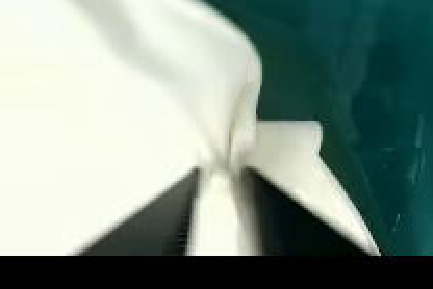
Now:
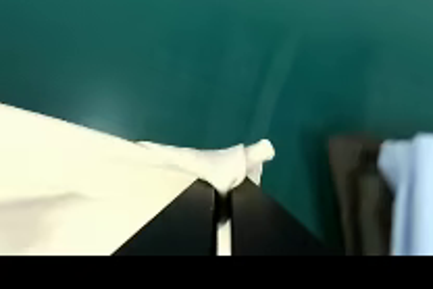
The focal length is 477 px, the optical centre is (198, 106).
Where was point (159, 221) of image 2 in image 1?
on the gripper
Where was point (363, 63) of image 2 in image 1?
out of view
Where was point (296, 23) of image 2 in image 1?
out of view
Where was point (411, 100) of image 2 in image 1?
out of view
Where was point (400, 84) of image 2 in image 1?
out of view
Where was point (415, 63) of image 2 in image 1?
out of view
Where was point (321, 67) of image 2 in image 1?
out of view
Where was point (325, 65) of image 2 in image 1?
out of view
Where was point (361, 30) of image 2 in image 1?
out of view
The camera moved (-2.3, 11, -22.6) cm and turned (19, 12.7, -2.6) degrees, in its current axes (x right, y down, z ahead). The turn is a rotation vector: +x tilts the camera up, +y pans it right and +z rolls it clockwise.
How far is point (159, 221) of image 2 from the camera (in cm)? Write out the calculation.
In image 1: it moves with the camera, so can't triangulate
Estimated depth: about 12.1 cm
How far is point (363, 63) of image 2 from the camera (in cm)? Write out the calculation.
In image 1: out of view, so can't triangulate
Estimated depth: about 53.1 cm
